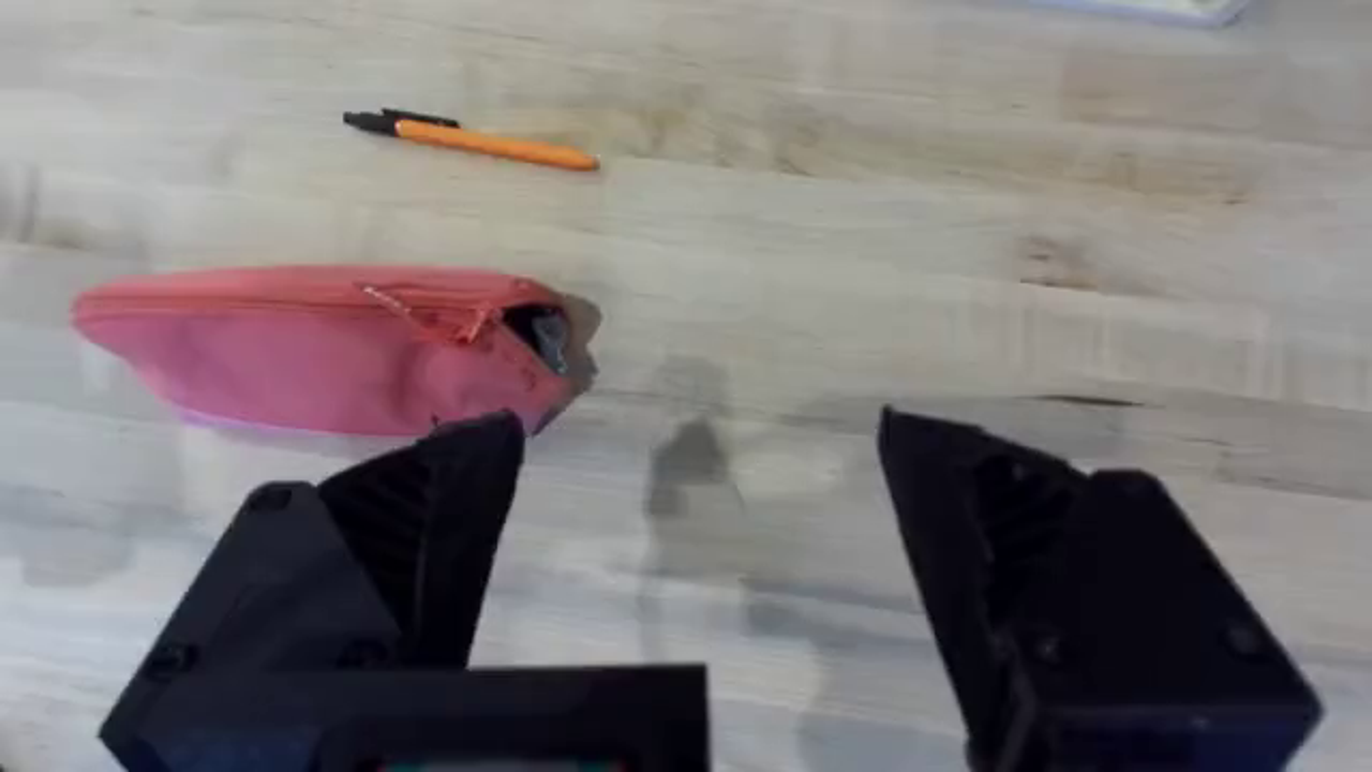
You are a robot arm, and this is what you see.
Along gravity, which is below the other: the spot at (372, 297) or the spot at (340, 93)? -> the spot at (340, 93)
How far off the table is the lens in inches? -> 16.6 inches
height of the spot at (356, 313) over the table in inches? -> 3.5 inches
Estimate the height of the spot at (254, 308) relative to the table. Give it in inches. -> 3.5 inches
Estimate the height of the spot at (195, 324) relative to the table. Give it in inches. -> 3.4 inches
